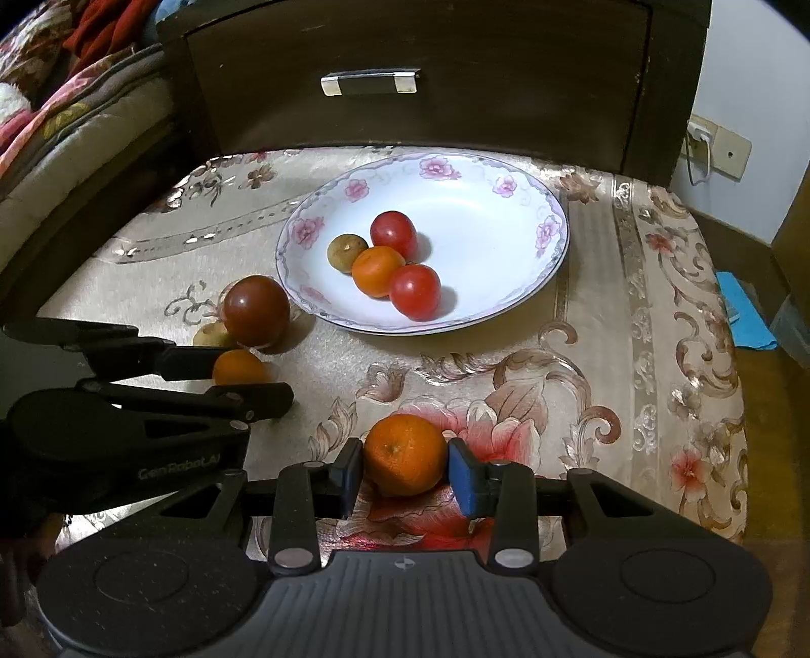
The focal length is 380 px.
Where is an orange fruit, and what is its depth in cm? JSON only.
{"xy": [403, 448], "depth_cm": 12.8}
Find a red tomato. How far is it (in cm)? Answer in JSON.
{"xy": [414, 293], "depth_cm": 18.7}
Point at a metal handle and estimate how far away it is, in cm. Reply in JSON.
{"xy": [372, 81], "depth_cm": 25.1}
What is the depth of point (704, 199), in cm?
50.8
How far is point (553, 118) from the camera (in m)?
0.244
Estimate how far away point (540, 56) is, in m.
0.204
